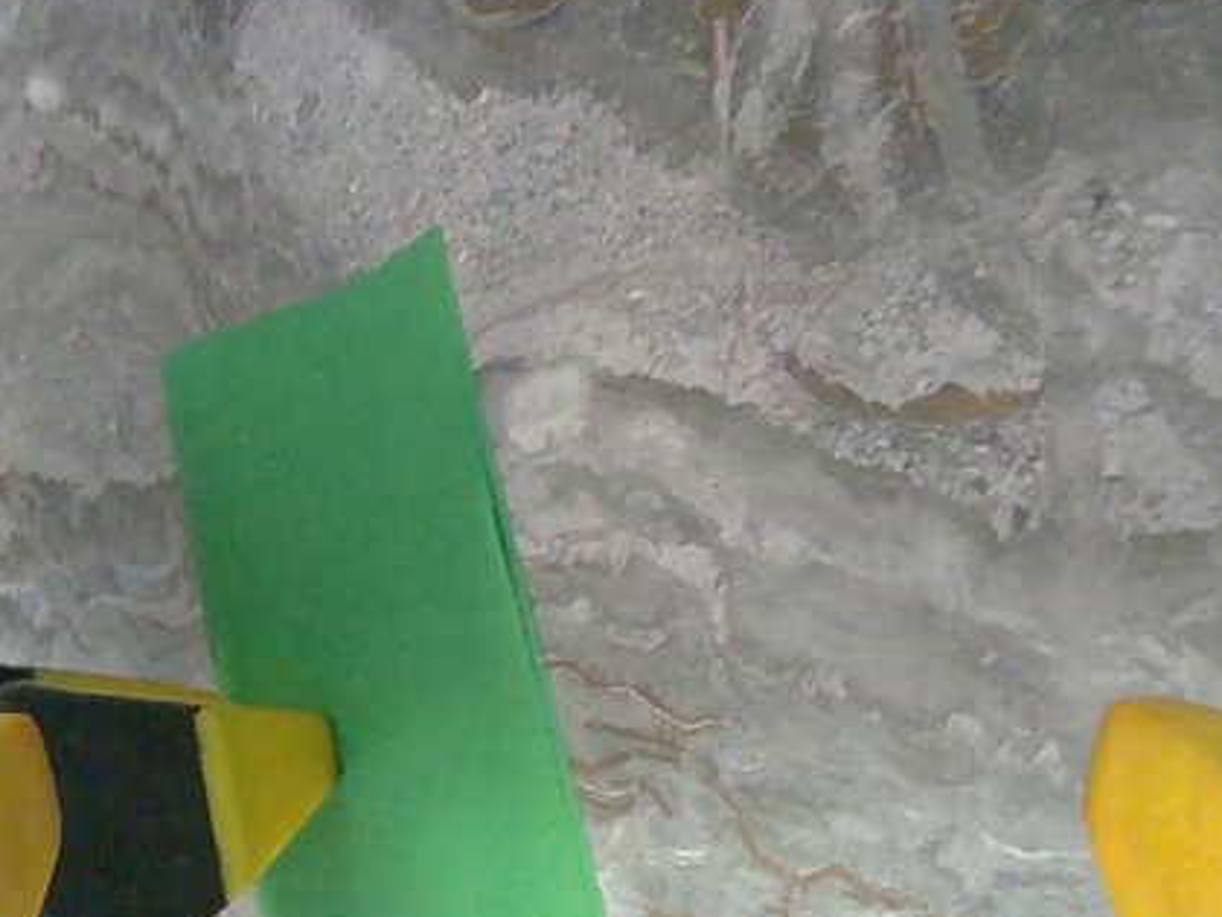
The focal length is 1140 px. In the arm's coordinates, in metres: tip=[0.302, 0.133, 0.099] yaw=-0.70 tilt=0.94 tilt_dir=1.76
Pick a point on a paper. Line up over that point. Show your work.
Paper: pixel (368, 627)
Spot straight below the gripper: (1027, 631)
Gap right in the image ≈ -0.146 m
Gap up in the image ≈ -0.014 m
Image right, in the arm's axes = (cos(yaw), sin(yaw)) = (cos(-0.70), sin(-0.70)) = (0.765, -0.644)
Image up, in the arm's axes = (-sin(yaw), cos(yaw)) = (0.644, 0.765)
Move = gap right · image right + gap up · image up = -0.146 · (0.765, -0.644) + (-0.014) · (0.644, 0.765) = (-0.121, 0.083) m
Goal = tip + move = (0.302, 0.133) + (-0.121, 0.083) = (0.181, 0.216) m
Length of the move = √((-0.121)² + 0.083²) = 0.147 m
Lined up to begin with (within 0.02 m)? 0.147 ≥ 0.02, so no
